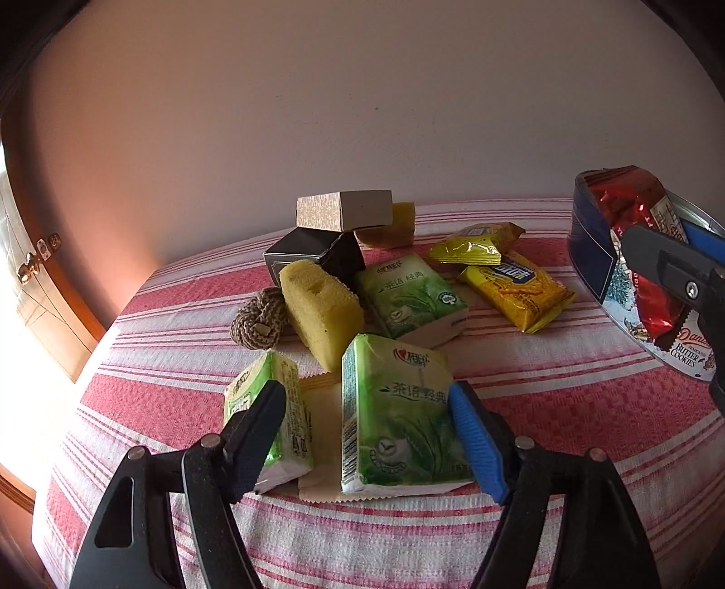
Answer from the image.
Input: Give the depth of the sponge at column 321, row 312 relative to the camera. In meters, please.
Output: 0.138m
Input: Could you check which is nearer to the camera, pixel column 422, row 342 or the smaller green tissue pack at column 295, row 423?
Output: the smaller green tissue pack at column 295, row 423
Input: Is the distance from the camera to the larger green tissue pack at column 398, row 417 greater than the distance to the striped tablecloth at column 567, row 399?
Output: no
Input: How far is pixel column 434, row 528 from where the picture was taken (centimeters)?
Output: 9.6cm
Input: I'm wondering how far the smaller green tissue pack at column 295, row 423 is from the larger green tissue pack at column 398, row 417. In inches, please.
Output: 1.9in
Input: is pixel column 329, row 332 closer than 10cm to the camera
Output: no
